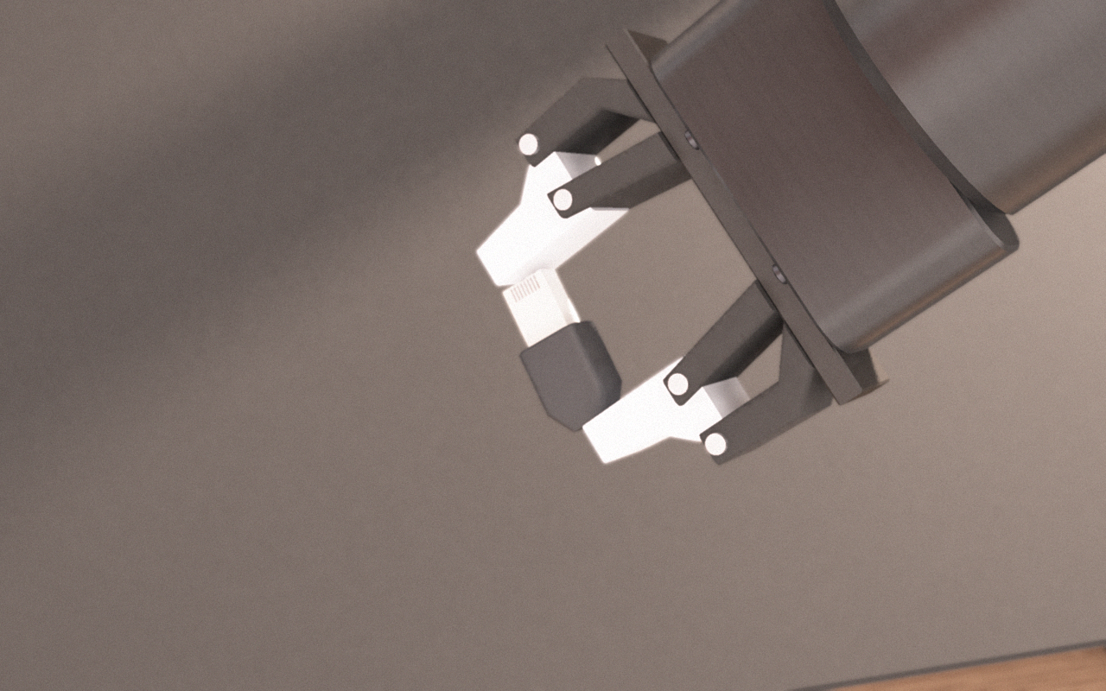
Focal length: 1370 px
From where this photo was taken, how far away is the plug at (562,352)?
I'd estimate 12.3 in.
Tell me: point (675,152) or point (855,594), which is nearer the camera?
Pretty sure it's point (675,152).
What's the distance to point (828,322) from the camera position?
Around 10.8 in.
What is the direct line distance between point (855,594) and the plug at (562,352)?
My estimate is 8.5 in.
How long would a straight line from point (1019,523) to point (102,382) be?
Just about 13.2 in.
